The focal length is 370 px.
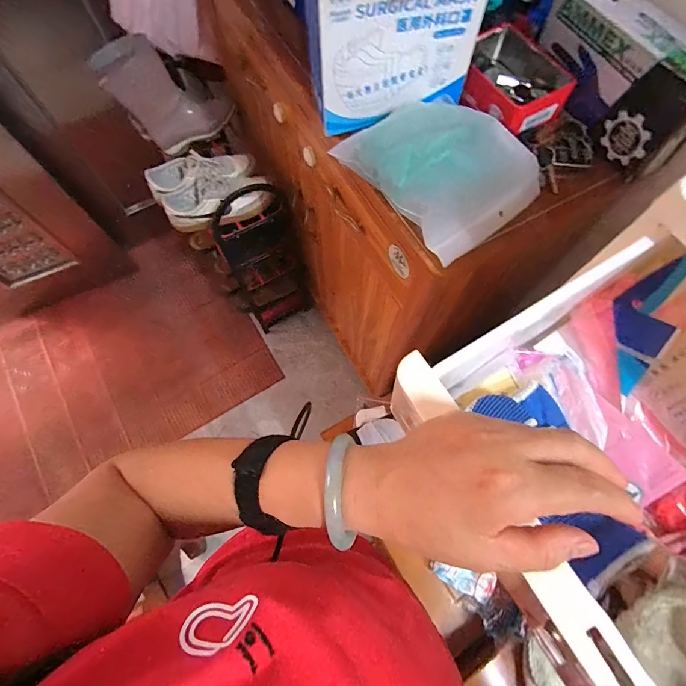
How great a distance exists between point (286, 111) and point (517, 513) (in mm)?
914

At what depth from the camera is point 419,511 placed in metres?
0.186

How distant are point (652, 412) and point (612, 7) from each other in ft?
1.568

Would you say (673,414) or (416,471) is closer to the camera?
(416,471)

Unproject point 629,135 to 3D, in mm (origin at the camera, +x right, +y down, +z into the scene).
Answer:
(372, -269, 482)

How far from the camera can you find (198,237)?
1.243 metres

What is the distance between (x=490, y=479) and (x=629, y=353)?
24.0cm

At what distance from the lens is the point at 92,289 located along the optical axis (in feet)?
5.055

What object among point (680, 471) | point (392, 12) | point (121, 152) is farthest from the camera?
point (121, 152)

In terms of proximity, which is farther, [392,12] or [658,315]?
[392,12]

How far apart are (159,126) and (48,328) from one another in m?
0.999

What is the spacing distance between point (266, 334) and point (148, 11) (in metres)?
0.975

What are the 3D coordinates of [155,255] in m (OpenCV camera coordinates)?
(-0.726, -0.339, 1.437)

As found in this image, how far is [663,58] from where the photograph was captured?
413mm

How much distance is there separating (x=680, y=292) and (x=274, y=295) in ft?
3.857

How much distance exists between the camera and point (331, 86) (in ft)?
1.561

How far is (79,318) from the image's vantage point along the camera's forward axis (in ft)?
4.985

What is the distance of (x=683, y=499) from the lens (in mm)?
310

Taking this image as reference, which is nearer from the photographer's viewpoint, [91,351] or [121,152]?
[121,152]

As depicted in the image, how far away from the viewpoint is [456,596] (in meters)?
0.772

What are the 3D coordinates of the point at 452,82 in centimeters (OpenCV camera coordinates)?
(14.9, -35.7, 50.8)

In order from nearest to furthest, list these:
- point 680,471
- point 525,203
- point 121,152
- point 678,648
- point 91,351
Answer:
point 678,648
point 680,471
point 525,203
point 121,152
point 91,351

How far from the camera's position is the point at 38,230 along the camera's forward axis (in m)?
1.284
